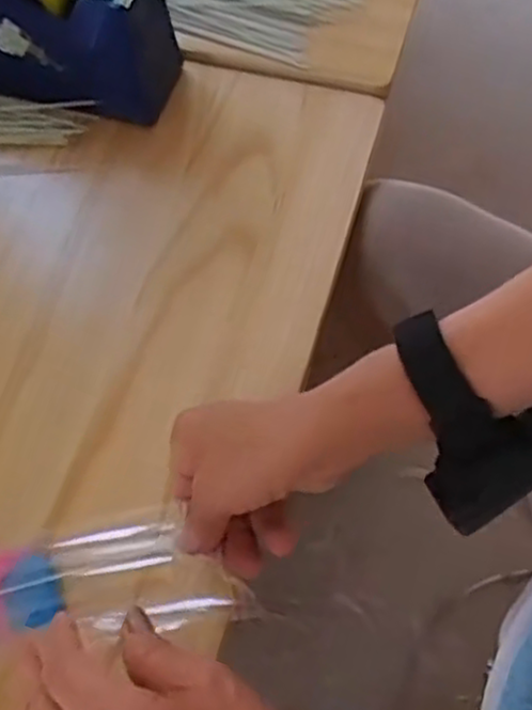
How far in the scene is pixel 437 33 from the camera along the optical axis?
4.093 feet

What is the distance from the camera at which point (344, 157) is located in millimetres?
583

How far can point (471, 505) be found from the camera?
0.367 meters

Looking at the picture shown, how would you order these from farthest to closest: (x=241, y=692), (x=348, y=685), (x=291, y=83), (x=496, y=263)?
1. (x=348, y=685)
2. (x=291, y=83)
3. (x=496, y=263)
4. (x=241, y=692)

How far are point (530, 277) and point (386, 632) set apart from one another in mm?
681

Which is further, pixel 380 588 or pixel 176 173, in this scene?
pixel 380 588

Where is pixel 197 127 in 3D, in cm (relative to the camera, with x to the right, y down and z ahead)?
(-5.2, -17.3, 60.1)

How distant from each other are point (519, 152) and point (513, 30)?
0.204 metres

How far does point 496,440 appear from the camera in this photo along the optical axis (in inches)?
14.14

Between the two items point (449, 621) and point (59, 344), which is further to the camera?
point (449, 621)

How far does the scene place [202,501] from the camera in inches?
15.63

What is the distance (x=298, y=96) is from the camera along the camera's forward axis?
0.604 metres

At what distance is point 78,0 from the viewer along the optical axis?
1.803 ft

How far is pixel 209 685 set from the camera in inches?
13.55

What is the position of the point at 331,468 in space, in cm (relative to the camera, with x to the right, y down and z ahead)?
(3.2, 5.5, 37.3)

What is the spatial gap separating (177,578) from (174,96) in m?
0.368

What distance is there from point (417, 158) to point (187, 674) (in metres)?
1.118

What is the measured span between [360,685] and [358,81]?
0.663m

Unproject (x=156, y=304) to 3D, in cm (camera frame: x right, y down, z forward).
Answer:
(-7.9, -3.6, 56.5)

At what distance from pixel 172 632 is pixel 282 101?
39.7 centimetres

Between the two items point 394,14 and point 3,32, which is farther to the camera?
point 394,14

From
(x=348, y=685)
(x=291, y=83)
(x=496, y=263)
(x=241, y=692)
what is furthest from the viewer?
(x=348, y=685)

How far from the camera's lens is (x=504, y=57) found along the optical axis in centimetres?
127.3
